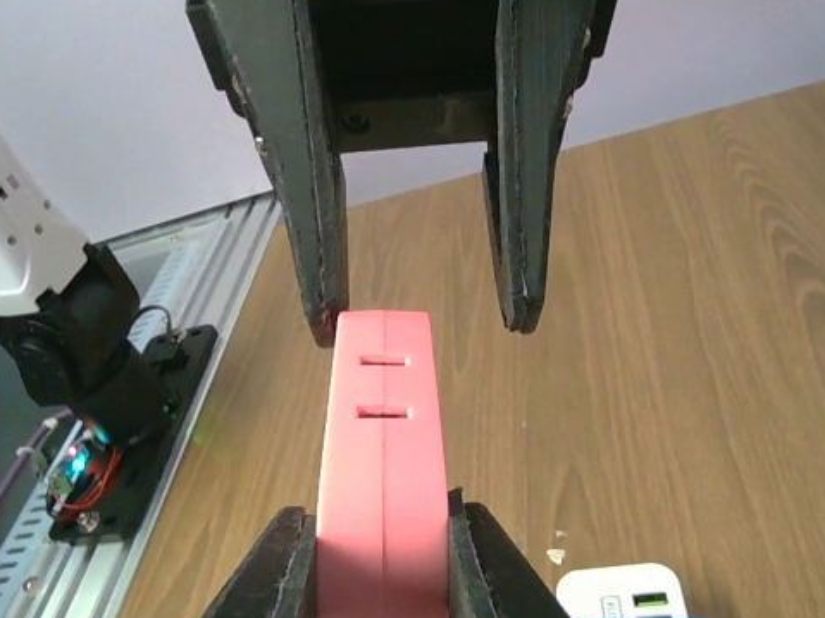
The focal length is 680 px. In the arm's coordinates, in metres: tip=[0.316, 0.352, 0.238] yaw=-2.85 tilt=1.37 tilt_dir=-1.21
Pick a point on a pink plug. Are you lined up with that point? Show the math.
Pink plug: at (381, 465)
Going straight down, the gripper lands at: (383, 544)
Error right in the picture ~ 0.004 m
Error up in the picture ~ 0.004 m
Picture right, in the arm's axes = (cos(yaw), sin(yaw)) = (cos(-2.85), sin(-2.85)) = (-0.958, -0.287)
Picture up, in the arm's axes = (-sin(yaw), cos(yaw)) = (0.287, -0.958)
Move = error right * picture right + error up * picture up = 0.004 * (-0.958, -0.287) + 0.004 * (0.287, -0.958) = (-0.003, -0.005) m
New position = tip + move = (0.316, 0.352) + (-0.003, -0.005) = (0.313, 0.347) m
Distance to move = sqrt((-0.003)**2 + (-0.005)**2) = 0.006 m
Lined up (within 0.02 m)? 0.006 < 0.02, so yes
